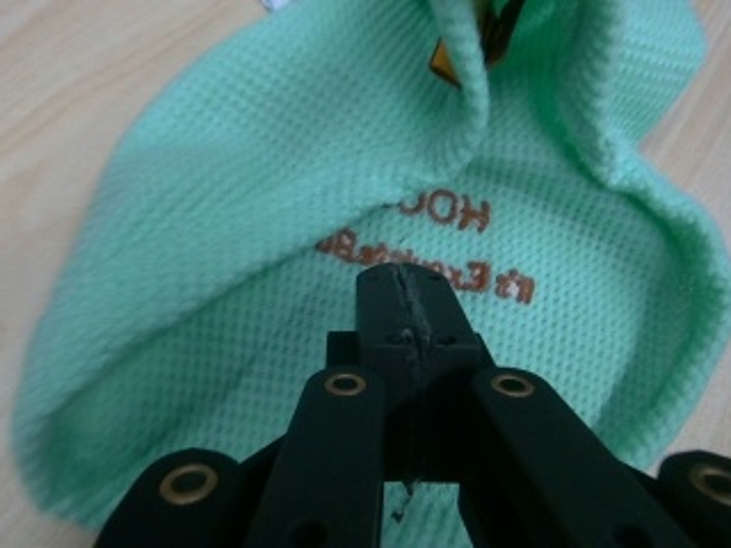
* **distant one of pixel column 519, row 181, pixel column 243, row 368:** pixel column 519, row 181
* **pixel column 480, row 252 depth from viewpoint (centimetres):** 11
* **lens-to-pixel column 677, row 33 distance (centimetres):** 13
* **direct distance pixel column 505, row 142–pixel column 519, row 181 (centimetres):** 1
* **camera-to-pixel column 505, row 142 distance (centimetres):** 12
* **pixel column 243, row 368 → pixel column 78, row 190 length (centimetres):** 6
